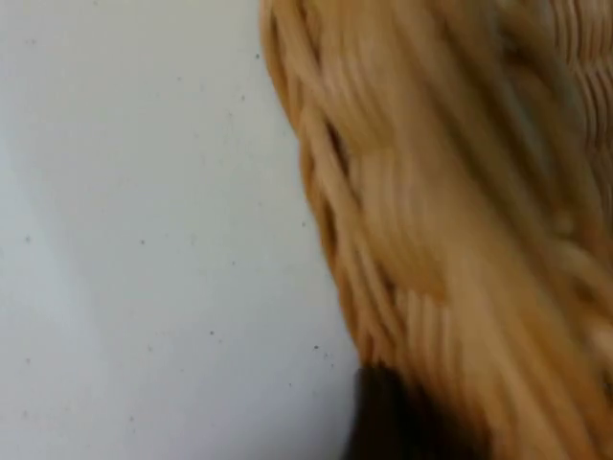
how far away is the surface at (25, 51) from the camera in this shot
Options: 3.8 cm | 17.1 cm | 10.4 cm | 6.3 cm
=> 10.4 cm
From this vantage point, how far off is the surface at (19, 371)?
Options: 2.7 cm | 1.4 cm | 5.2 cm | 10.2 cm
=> 10.2 cm
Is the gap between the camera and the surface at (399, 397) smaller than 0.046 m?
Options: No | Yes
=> No
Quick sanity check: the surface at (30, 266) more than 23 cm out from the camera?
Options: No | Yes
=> No
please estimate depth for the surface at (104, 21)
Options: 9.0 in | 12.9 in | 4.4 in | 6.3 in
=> 4.4 in
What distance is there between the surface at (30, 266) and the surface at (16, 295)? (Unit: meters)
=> 0.005 m
